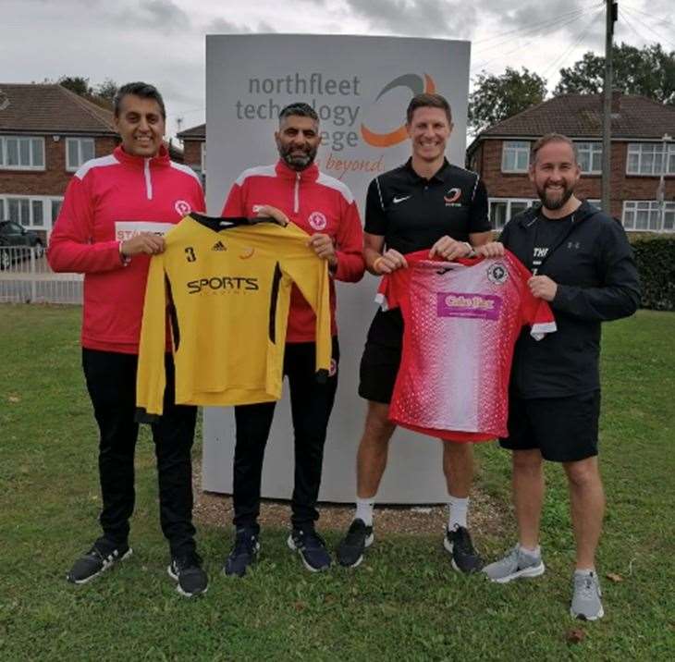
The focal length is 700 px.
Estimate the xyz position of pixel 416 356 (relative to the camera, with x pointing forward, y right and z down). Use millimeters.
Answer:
(3535, 398, 128)

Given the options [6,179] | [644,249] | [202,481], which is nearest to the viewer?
[202,481]

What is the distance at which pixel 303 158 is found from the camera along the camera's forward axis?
3551 millimetres

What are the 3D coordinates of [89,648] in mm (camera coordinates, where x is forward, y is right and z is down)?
(3080, -1090, 1395)

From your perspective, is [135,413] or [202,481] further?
[202,481]

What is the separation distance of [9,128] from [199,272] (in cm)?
3508

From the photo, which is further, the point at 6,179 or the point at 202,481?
the point at 6,179

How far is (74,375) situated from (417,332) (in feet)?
20.7

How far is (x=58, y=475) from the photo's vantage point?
529 cm

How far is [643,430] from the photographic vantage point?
668 cm

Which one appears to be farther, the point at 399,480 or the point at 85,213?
the point at 399,480

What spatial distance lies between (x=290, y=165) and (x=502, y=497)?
113 inches

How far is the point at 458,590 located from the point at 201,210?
7.74 feet

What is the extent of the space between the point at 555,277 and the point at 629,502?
244 cm

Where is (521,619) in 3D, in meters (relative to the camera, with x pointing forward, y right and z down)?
(3.37, 0.89, 1.38)

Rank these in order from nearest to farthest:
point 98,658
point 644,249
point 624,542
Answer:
point 98,658
point 624,542
point 644,249

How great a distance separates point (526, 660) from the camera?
3062 millimetres

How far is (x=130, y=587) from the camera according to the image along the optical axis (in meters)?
3.57

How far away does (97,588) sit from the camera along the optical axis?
3.56 meters

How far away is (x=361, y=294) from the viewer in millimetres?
4578

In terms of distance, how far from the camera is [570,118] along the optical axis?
36.2m

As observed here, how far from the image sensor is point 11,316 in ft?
44.0

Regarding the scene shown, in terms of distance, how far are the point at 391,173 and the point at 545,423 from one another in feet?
4.91
